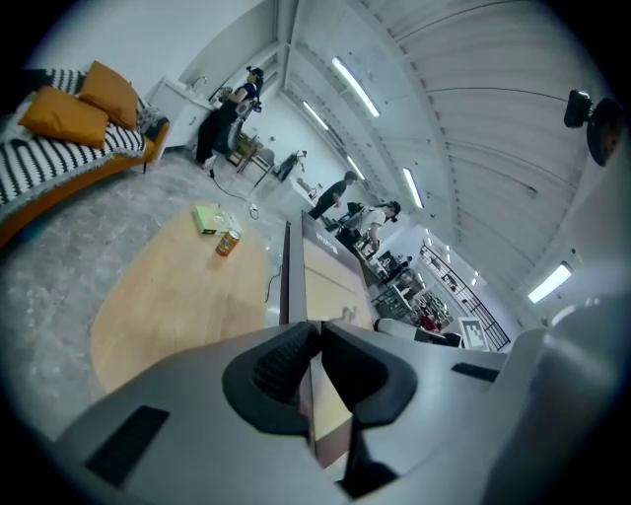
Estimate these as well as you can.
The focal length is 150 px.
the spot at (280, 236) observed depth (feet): 8
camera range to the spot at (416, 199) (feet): 11
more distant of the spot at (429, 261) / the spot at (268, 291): spot at (429, 261)
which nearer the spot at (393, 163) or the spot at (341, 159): spot at (393, 163)
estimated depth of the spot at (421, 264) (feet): 16
